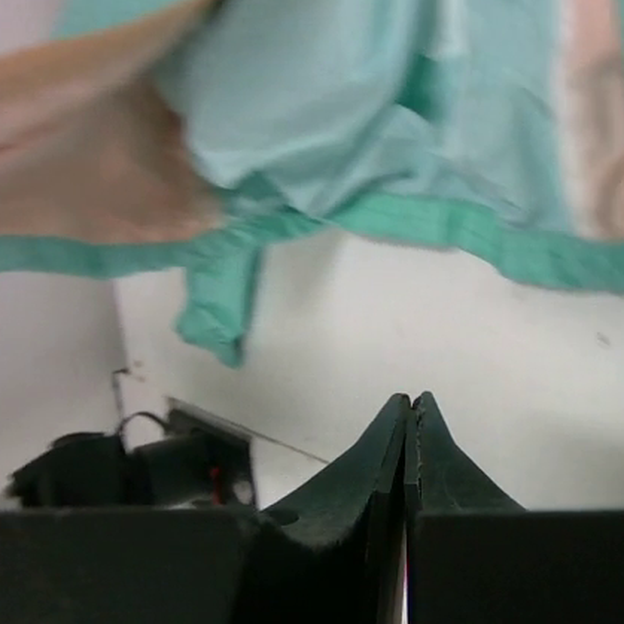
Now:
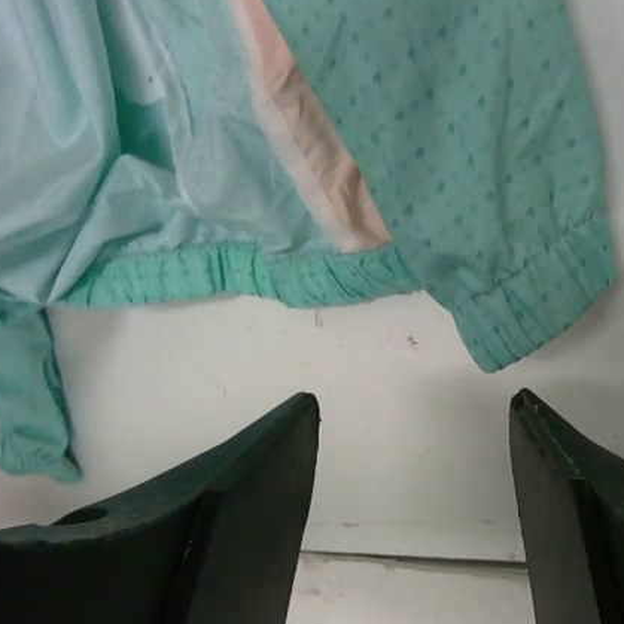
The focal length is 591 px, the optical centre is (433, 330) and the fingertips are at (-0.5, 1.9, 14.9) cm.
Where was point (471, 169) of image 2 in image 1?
out of view
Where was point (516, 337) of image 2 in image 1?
out of view
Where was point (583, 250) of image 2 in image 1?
out of view
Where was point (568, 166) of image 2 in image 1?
out of view
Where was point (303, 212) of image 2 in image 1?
[549, 192]
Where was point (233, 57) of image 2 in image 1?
[545, 38]
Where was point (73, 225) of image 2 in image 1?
[346, 155]
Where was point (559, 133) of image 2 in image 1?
out of view
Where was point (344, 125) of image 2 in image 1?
out of view
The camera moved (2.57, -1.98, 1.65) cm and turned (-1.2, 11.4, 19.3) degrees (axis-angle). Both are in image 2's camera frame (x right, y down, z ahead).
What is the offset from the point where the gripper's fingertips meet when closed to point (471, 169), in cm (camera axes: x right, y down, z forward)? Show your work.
Same point in image 1: out of view, so can't triangulate
Estimated depth ~ 14.1 cm
Right of the camera = (x - centre x) * depth / focal length = (471 - 433) * 14.1 / 591 = 0.9 cm
Down from the camera = (y - centre y) * depth / focal length = (169 - 330) * 14.1 / 591 = -3.8 cm
Offset = (right, down, depth) - fingertips = (0.9, -3.8, 14.1) - (-0.5, 1.9, 14.9) = (1.4, -5.7, -0.8) cm
Would closing now pinch that exact spot? no
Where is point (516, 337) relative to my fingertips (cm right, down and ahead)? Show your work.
Same point in image 1: out of view, so can't triangulate
Estimated depth ~ 15.1 cm
Right of the camera = (x - centre x) * depth / focal length = (516 - 433) * 15.1 / 591 = 2.1 cm
Down from the camera = (y - centre y) * depth / focal length = (337 - 330) * 15.1 / 591 = 0.2 cm
Offset = (right, down, depth) - fingertips = (2.1, 0.2, 15.1) - (-0.5, 1.9, 14.9) = (2.6, -1.7, 0.2) cm
Would closing now pinch that exact spot? maybe
